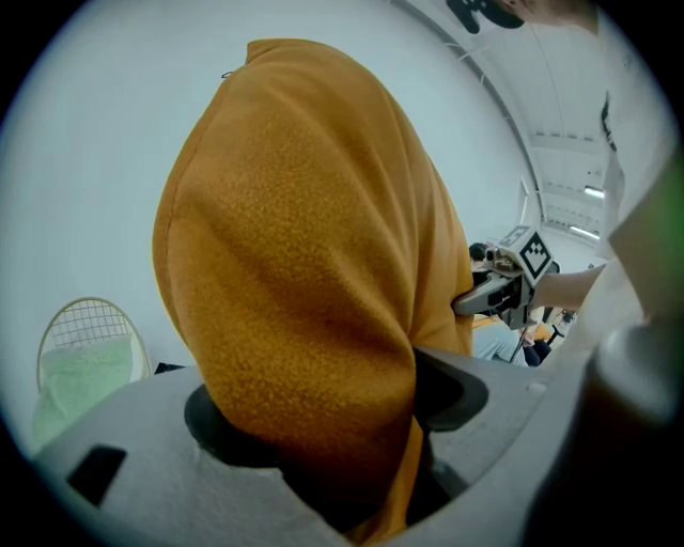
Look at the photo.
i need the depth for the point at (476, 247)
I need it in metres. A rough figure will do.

Close to 0.90 metres.

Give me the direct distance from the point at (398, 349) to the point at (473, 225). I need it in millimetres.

It comes to 1801 millimetres.

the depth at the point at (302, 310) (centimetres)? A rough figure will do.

About 5 centimetres from the camera.

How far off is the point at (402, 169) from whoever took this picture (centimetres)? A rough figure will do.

Roughly 8 centimetres.

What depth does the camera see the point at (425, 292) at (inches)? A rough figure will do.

Looks like 4 inches.

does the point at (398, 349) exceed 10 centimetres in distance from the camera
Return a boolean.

False

